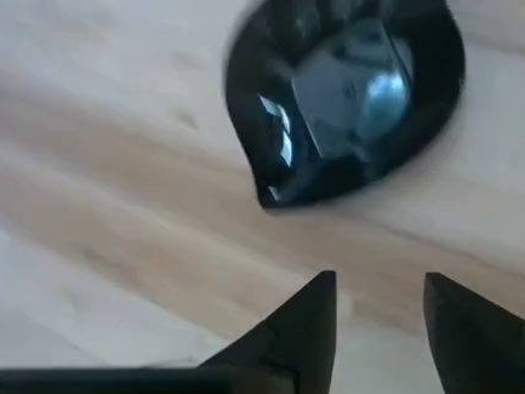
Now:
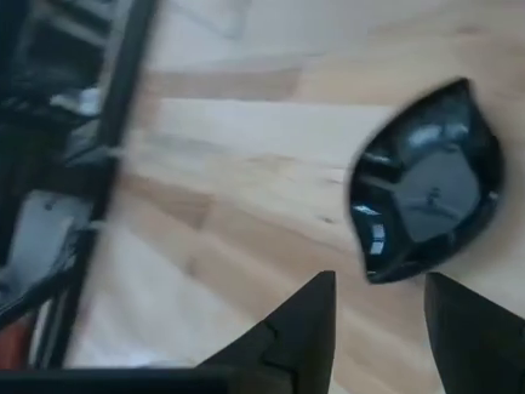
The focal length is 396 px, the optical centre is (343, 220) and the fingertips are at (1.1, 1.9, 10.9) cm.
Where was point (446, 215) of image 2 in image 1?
[368, 121]
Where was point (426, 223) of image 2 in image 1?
[338, 131]
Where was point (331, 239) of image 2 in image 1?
[189, 144]
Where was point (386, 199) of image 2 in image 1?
[285, 90]
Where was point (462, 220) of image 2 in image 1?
[389, 131]
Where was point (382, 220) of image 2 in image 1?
[279, 122]
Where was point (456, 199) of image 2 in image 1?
[382, 100]
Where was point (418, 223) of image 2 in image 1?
[328, 131]
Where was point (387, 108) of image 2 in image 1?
out of view
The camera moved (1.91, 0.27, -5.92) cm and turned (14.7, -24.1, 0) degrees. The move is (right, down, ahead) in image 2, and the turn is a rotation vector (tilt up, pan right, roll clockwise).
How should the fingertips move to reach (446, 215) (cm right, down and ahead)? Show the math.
Same point in image 1: (368, 121)
Lens distortion: small
Without the rotation = (368, 121) rotated by (-14.7, 24.1, 0) degrees = (548, 220)
Parallax in x = 548 - 446 = 102 px
Pixels from centre = 548 - 343 = 205 px
Depth = (focal length * move right - pixels from centre * move ahead) / parallax = (396 * 1.91 - 205 * (-5.92)) / 102 = (756.36 - (-1213.6)) / 102 = 1969.96 / 102 = 19.3 cm
Right of the camera = (x - centre x) * depth / focal length = (446 - 343) * 19.3 / 396 = 5.0 cm
Down from the camera = (y - centre y) * depth / focal length = (215 - 220) * 19.3 / 396 = -0.2 cm
Offset = (right, down, depth) - fingertips = (5.0, -0.2, 19.3) - (1.1, 1.9, 10.9) = (3.9, -2.1, 8.4) cm
Would the fingertips close on that exact spot? no
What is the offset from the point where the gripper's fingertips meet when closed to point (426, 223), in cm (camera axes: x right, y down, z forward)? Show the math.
Same point in image 1: (338, 131)
Lens distortion: small
Without the rotation = (338, 131) rotated by (-14.7, 24.1, 0) degrees = (513, 232)
Parallax in x = 513 - 426 = 87 px
Pixels from centre = 513 - 343 = 170 px
Depth = (focal length * move right - pixels from centre * move ahead) / parallax = (396 * 1.91 - 170 * (-5.92)) / 87 = (756.36 - (-1006.4)) / 87 = 1762.76 / 87 = 20.3 cm
Right of the camera = (x - centre x) * depth / focal length = (426 - 343) * 20.3 / 396 = 4.3 cm
Down from the camera = (y - centre y) * depth / focal length = (223 - 220) * 20.3 / 396 = 0.2 cm
Offset = (right, down, depth) - fingertips = (4.3, 0.2, 20.3) - (1.1, 1.9, 10.9) = (3.2, -1.7, 9.4) cm
Would the fingertips close on that exact spot? no
